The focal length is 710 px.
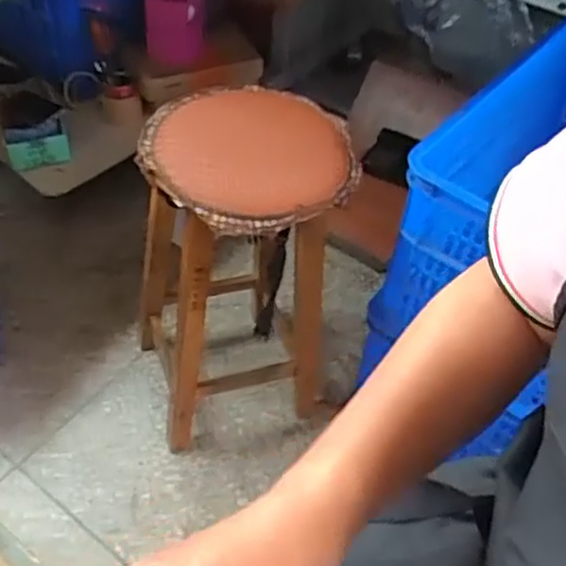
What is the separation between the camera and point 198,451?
1.35 m

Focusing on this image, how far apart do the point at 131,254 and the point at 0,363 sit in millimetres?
383

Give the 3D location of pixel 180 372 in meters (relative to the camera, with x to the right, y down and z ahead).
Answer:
(-0.176, 0.153, 1.199)

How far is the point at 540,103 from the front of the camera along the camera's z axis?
127.3 centimetres

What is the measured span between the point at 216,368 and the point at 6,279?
517 millimetres

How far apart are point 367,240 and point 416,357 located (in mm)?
1394

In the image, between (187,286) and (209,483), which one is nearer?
(187,286)

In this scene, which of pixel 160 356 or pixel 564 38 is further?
pixel 160 356

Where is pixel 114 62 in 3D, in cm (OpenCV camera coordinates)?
(-42.0, -54.9, 172.5)

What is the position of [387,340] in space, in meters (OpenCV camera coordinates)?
(0.164, 0.091, 1.129)

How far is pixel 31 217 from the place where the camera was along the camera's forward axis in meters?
1.50

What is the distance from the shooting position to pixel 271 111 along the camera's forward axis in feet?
3.46

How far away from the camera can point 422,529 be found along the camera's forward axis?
17.02 inches

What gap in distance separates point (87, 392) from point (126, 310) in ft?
1.14

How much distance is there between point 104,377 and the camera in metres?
1.44

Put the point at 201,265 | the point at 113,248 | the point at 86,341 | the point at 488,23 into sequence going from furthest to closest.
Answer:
the point at 113,248, the point at 86,341, the point at 488,23, the point at 201,265

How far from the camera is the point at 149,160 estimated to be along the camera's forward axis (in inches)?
37.50

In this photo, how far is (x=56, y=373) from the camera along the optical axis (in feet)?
4.66

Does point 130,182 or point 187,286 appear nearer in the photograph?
point 187,286

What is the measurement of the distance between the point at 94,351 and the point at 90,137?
55.4 centimetres

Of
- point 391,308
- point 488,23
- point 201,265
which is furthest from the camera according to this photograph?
point 488,23

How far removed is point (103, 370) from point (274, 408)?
364 mm

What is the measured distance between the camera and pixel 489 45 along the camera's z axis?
1.32 meters
